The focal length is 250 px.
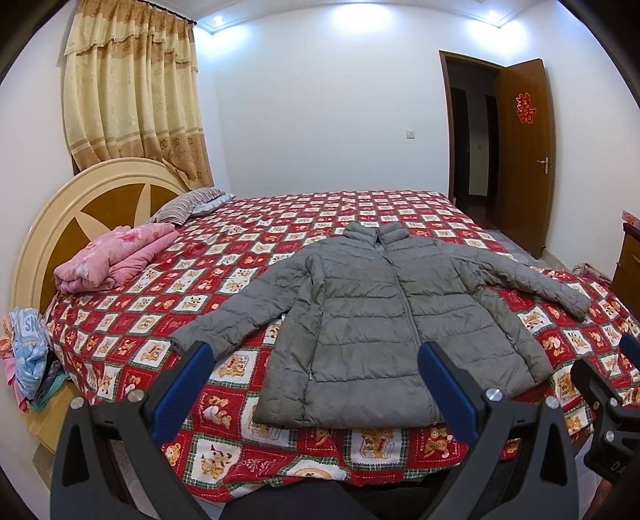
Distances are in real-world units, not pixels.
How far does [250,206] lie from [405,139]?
1.74 m

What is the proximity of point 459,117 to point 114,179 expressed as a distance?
4.62 meters

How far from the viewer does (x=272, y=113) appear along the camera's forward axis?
215.9 centimetres

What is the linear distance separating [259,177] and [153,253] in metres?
1.92

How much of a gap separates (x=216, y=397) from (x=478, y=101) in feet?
16.45

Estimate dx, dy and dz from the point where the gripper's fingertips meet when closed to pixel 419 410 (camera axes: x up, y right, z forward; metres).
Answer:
(-0.153, 0.145, 0.142)

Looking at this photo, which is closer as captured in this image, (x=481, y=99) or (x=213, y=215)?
(x=213, y=215)

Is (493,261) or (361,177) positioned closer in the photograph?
(493,261)

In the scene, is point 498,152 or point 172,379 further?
point 498,152

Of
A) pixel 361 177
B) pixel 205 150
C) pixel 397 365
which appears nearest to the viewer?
pixel 397 365

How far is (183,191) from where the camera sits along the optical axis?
68.16 inches

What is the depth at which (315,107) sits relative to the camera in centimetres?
208.3

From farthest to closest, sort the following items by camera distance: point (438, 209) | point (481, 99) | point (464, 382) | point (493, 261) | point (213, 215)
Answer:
point (481, 99) > point (213, 215) > point (438, 209) > point (493, 261) > point (464, 382)

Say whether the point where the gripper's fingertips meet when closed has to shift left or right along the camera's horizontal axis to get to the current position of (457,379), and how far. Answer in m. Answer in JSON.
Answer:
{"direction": "right", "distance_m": 0.054}

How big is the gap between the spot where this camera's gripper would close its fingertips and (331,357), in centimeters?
26.4

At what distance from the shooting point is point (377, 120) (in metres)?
2.06

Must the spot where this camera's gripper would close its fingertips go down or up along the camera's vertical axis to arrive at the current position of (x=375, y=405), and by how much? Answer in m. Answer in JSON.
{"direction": "down", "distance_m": 0.145}

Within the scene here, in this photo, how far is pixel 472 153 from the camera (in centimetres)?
324.0

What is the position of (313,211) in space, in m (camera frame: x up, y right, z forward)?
(0.305, 0.005, 1.214)

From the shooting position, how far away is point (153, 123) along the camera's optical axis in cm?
126.4

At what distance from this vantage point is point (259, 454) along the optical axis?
10.56 inches

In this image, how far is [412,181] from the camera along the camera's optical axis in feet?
7.56

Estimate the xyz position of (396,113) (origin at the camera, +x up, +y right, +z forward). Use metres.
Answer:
(1.595, 0.844, 1.989)

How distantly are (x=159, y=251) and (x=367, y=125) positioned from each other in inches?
86.37

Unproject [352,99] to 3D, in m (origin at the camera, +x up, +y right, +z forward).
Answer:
(1.730, 0.399, 1.989)

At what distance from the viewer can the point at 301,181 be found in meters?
2.49

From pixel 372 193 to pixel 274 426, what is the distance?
60.14 inches
